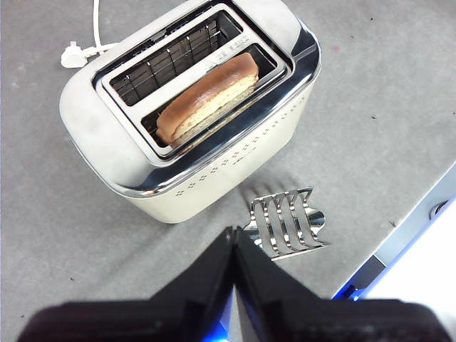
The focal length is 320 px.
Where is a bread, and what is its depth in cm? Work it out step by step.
Position in the image: (229, 83)
Opposite edges: (157, 135), (255, 64)
Size in pixels = sqrt((255 - 157)^2 + (135 - 64)^2) = 121 px
Actual size ≈ 10.4 cm
Distance from the camera = focal length * actual size / size in pixels = 320 * 10.4 / 121 = 27.5 cm
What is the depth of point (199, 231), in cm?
44.4
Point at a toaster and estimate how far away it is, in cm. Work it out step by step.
Position in the image: (112, 101)
Opposite edges: (95, 173), (302, 22)
Size in pixels = sqrt((302 - 95)^2 + (173 - 22)^2) = 256 px
Actual size ≈ 24.6 cm
Distance from the camera = focal length * actual size / size in pixels = 320 * 24.6 / 256 = 30.8 cm
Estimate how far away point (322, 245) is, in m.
0.437
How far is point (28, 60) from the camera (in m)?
0.531
